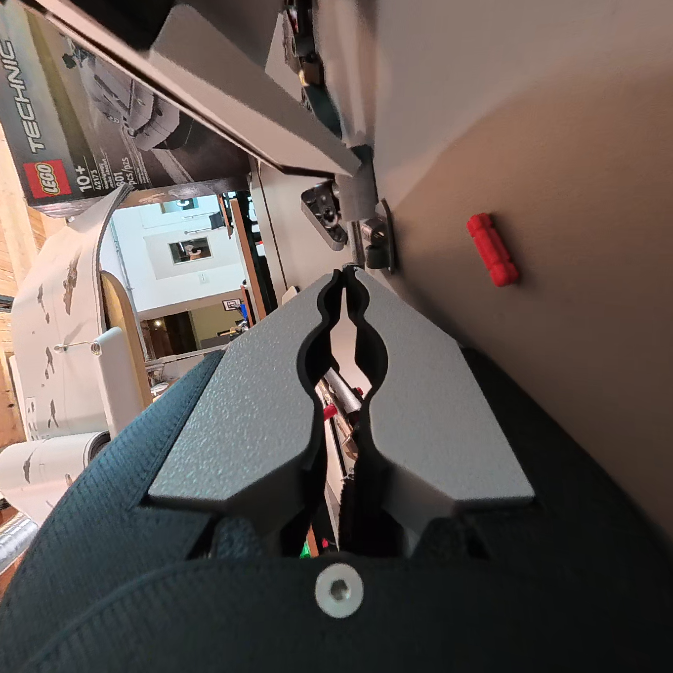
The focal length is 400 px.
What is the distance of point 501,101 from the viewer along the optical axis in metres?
0.068

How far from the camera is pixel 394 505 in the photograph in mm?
72

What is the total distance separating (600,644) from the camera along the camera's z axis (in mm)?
46

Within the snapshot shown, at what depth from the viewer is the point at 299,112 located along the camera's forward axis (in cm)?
10.8

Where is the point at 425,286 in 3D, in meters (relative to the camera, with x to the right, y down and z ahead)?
(0.026, -0.015, 0.116)

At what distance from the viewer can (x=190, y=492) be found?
0.066 m

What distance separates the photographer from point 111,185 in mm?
480

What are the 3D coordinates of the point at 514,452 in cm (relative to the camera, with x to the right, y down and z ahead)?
(3.2, 2.0, 7.1)

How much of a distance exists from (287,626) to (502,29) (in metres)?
0.093

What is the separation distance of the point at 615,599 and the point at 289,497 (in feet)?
0.161

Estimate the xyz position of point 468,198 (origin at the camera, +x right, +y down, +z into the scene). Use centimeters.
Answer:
(2.9, -3.1, 8.5)

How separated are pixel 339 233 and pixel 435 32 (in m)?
0.099

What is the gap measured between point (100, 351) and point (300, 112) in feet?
1.007

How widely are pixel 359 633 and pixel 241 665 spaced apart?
1.3 centimetres

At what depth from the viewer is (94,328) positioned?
14.37 inches

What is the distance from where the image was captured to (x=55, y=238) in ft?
1.550

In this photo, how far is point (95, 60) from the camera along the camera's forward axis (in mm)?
449
